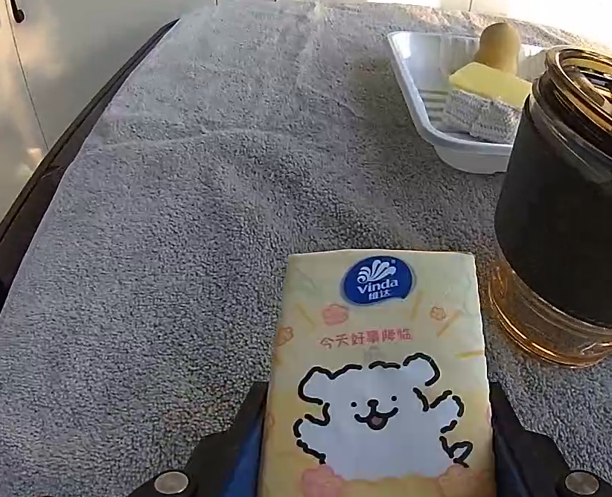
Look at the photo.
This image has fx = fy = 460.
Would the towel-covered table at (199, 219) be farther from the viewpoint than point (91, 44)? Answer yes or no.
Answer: No
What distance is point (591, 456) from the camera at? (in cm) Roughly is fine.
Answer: 14 centimetres
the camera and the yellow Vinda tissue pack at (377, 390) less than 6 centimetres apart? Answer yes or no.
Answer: No
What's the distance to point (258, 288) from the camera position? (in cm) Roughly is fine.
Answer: 20 centimetres
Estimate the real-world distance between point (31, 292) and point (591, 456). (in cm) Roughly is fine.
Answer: 27 centimetres
